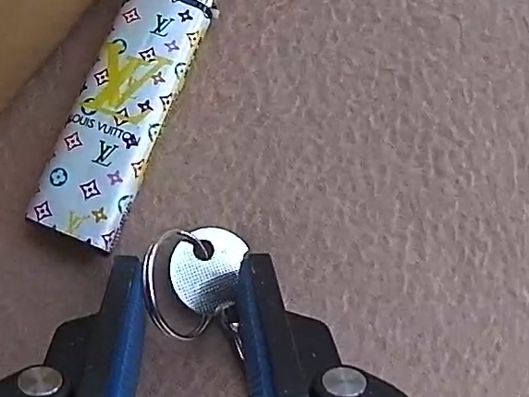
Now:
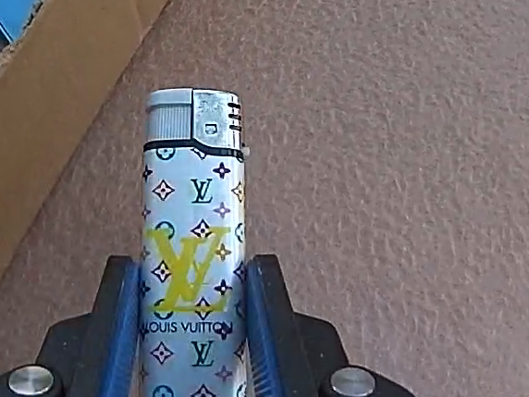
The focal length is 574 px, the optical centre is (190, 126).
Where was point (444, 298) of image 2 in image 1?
[498, 229]
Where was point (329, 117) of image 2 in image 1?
[399, 6]
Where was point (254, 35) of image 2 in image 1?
out of view
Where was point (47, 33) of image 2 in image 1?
out of view
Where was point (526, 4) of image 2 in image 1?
out of view
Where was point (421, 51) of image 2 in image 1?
out of view
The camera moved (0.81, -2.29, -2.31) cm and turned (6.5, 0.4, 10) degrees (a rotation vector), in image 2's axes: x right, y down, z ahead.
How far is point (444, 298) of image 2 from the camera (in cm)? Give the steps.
Match in image 1: (498, 229)
Lens distortion: too large to triangulate
Depth: about 14.9 cm
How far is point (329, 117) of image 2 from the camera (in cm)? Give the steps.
Match in image 1: (399, 6)
Lens distortion: too large to triangulate
Depth: about 17.7 cm
